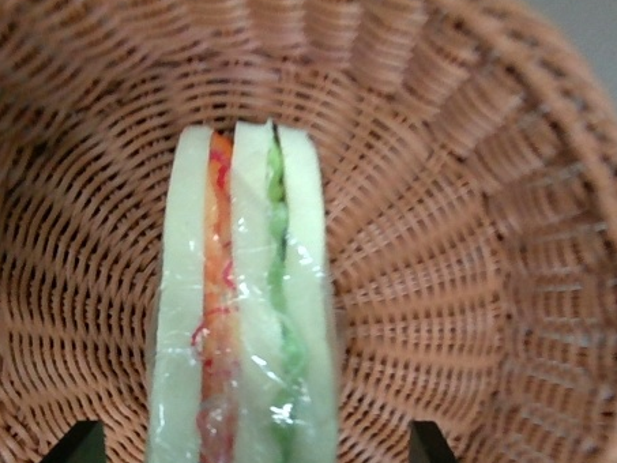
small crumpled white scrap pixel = not in frame
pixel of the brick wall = can't see any brick wall
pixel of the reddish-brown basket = x=508, y=207
